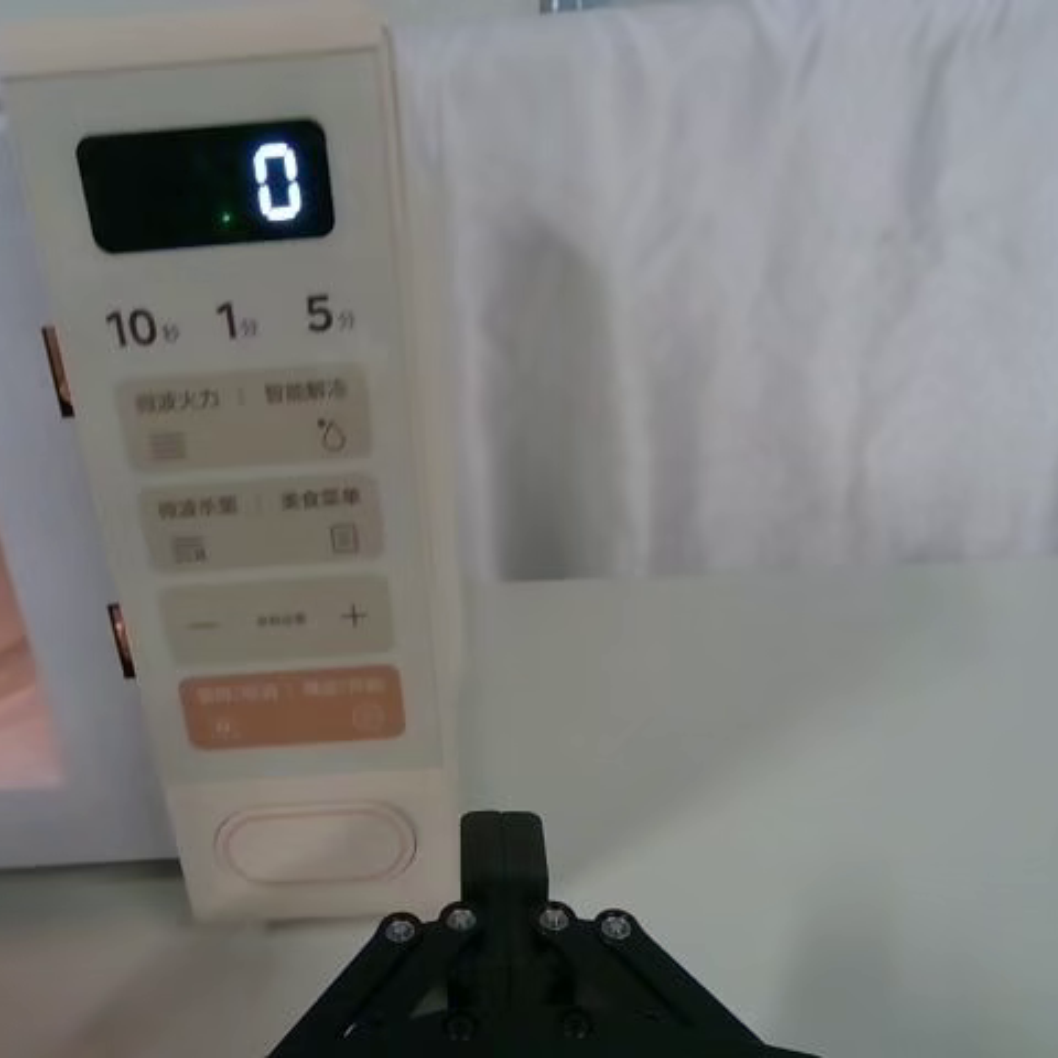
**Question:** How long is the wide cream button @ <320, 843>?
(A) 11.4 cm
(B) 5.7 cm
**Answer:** (B)

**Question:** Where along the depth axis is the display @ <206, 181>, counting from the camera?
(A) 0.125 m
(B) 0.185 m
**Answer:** (B)

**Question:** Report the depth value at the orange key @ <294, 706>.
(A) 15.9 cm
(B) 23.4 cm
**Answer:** (B)

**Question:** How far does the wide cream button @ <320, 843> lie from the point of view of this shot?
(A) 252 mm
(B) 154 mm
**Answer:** (A)

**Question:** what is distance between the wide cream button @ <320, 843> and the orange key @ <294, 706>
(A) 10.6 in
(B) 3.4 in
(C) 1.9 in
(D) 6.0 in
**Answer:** (C)

